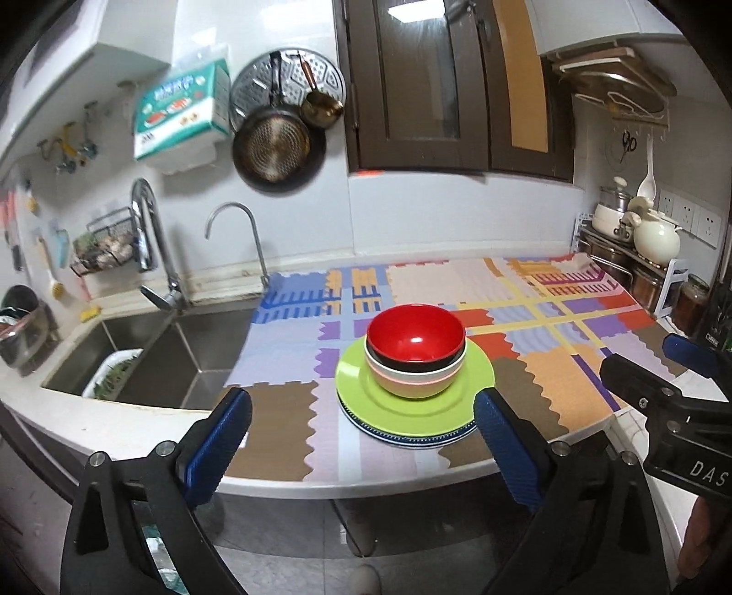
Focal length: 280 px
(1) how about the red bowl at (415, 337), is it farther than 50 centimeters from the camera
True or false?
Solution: False.
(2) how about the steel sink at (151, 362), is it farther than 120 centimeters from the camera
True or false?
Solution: False.
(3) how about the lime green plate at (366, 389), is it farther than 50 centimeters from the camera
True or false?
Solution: False.
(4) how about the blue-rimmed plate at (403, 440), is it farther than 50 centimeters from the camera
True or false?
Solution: False.
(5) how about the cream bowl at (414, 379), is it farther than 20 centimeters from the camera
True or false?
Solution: True.
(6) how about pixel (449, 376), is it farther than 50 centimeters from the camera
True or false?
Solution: False.
